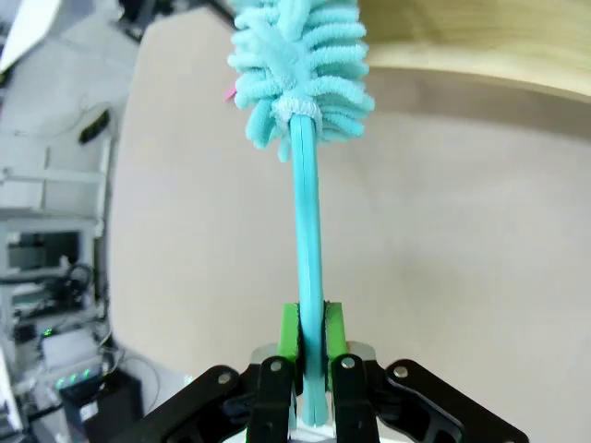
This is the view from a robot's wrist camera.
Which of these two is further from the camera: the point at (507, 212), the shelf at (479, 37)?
point at (507, 212)

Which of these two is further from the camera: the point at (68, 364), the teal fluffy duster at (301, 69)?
point at (68, 364)

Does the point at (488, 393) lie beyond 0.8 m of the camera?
nope

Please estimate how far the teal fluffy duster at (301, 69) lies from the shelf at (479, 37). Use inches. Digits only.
5.9

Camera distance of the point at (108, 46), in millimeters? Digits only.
1801

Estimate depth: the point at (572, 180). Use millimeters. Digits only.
284

